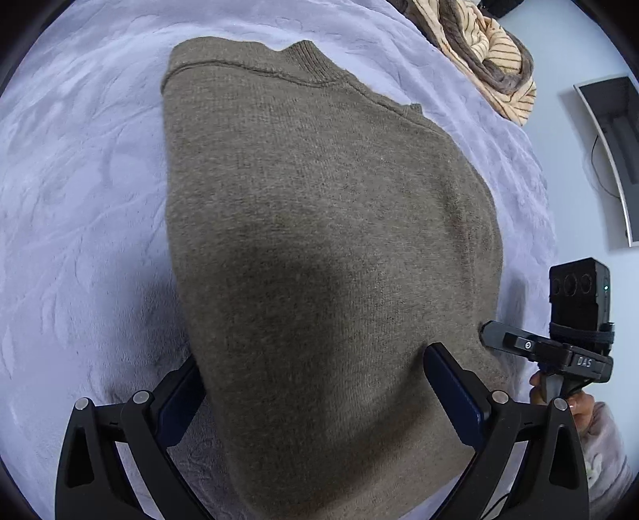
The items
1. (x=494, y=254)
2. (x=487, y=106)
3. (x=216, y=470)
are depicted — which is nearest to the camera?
(x=216, y=470)

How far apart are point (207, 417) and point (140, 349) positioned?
4.4cm

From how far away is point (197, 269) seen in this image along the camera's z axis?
6.9 centimetres

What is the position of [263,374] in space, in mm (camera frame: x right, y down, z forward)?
(-17, 33, 71)

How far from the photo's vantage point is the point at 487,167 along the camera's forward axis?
0.681ft

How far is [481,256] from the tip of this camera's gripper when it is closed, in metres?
0.122

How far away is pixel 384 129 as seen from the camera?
0.380ft

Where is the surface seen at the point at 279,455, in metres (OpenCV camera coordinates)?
(-0.014, 0.067, 0.070)

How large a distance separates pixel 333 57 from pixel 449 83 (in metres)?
0.151

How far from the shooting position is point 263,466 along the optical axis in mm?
67

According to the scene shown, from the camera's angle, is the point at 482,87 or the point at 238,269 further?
the point at 482,87

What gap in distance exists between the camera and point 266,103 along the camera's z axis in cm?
8.1

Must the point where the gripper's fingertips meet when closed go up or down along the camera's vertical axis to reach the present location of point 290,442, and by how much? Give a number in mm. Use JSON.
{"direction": "down", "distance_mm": 27}

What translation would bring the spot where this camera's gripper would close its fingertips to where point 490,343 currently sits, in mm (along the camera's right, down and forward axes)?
(129, 20, 16)

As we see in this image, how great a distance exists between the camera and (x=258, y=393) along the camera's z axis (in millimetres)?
70

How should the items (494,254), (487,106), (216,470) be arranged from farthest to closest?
(487,106) > (494,254) > (216,470)

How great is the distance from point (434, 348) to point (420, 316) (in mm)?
17

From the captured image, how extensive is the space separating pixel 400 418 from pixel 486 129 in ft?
1.016

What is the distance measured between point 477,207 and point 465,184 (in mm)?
17

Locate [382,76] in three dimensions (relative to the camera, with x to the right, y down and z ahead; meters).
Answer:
(0.050, -0.152, 0.146)

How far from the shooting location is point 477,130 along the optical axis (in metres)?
0.202

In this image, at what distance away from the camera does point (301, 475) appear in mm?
73

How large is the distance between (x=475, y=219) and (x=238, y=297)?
0.150 metres

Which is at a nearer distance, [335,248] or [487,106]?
[335,248]

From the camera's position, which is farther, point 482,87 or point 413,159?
point 482,87

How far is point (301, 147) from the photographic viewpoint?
86mm

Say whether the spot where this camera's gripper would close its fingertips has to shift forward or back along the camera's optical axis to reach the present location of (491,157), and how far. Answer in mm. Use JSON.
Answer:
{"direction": "forward", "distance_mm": 81}
